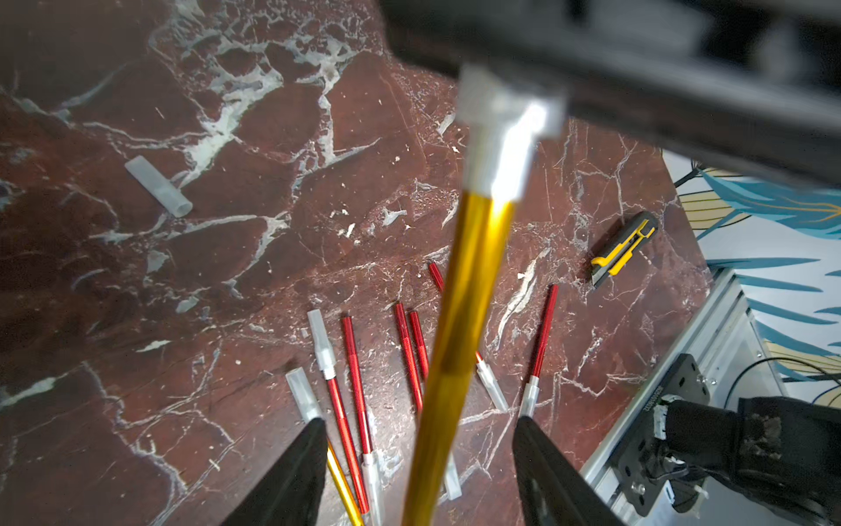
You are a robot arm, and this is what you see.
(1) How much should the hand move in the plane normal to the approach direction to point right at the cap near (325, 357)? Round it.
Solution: Move the gripper 7 centimetres to the left and 6 centimetres down.
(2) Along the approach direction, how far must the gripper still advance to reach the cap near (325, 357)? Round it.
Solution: 10 centimetres along the approach axis.
